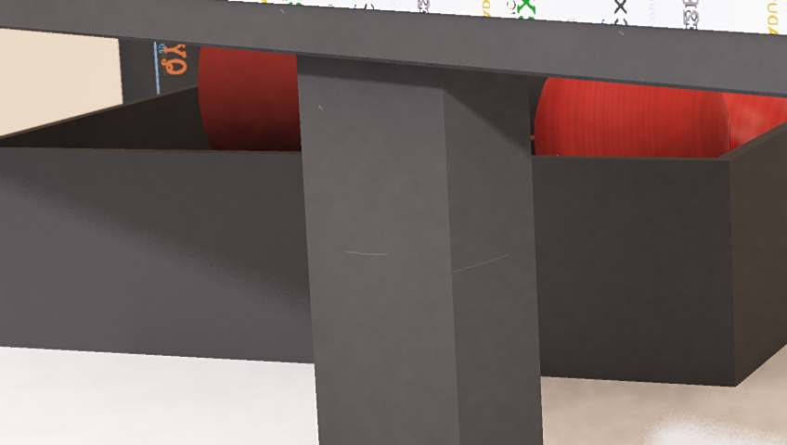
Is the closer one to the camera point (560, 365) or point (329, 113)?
point (329, 113)

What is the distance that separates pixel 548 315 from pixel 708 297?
57 millimetres

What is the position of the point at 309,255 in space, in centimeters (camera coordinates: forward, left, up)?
(59.0, 2.0, -0.8)

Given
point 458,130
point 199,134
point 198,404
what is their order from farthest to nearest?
point 199,134 > point 198,404 > point 458,130

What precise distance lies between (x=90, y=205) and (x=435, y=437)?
0.354 m

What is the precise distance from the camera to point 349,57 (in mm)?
550

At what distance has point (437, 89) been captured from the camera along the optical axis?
0.541 meters

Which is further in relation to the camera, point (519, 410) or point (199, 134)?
point (199, 134)

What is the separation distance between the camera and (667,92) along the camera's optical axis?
3.053 ft

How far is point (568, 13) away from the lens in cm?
48.8

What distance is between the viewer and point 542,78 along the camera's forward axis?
1.115m

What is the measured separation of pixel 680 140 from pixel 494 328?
38.7cm

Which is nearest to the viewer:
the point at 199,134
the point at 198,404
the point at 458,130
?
the point at 458,130

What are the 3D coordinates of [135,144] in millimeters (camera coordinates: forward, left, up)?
(1021, 108, 33)

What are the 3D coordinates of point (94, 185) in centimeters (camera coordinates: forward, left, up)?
(88.7, 10.9, 1.3)

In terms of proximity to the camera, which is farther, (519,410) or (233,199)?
(233,199)

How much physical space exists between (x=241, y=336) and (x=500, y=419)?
32.2 cm

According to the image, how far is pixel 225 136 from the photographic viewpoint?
0.947 m

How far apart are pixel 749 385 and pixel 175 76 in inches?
18.27

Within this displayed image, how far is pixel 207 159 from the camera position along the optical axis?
0.865 metres

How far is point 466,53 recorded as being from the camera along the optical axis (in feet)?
1.694

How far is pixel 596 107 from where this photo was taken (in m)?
0.931

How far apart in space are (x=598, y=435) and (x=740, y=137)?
271 millimetres
